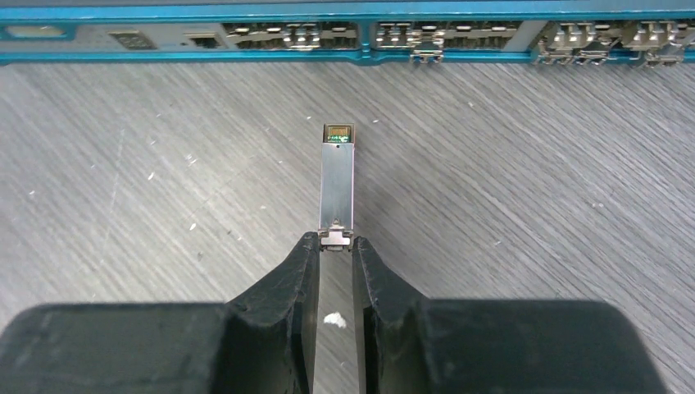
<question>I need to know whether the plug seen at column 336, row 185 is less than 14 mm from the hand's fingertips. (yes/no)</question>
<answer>no</answer>
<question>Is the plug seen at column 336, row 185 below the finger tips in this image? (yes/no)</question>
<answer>no</answer>
